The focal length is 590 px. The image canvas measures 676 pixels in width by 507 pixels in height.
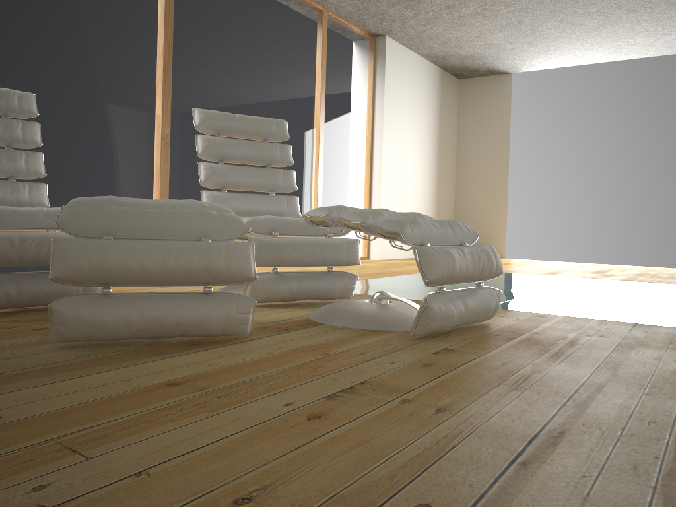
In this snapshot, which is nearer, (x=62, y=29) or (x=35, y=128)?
(x=35, y=128)

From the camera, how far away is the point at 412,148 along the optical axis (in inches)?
275

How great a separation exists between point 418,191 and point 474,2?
2.43 m

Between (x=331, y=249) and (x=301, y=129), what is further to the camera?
(x=301, y=129)

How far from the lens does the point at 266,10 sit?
494 cm

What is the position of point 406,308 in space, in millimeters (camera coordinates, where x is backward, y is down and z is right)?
(-2204, 274, 257)

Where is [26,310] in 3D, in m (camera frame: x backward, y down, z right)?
(-2.22, 0.28, -1.18)

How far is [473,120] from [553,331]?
628 cm

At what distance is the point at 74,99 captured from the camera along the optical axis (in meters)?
3.52

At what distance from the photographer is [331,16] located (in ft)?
18.8

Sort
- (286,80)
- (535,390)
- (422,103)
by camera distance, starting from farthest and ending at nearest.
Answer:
(422,103), (286,80), (535,390)

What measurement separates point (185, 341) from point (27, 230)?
107cm

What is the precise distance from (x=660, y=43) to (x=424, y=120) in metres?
2.66

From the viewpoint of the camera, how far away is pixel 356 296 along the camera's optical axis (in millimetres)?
2994

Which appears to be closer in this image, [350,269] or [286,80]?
[350,269]

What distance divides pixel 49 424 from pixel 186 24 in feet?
12.3

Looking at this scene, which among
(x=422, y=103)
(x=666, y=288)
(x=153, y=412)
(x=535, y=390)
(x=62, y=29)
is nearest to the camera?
(x=153, y=412)

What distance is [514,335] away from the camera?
2.03 meters

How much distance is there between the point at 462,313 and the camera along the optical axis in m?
1.99

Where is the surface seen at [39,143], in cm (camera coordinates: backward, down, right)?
(-284, -45, -145)

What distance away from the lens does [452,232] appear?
218 cm

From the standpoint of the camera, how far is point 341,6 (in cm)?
558

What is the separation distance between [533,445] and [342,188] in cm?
512
